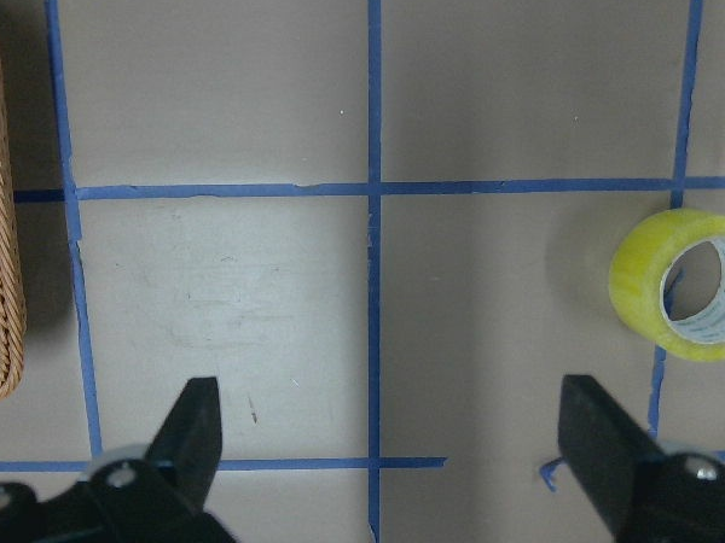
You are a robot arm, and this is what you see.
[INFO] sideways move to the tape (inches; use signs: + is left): -8.1
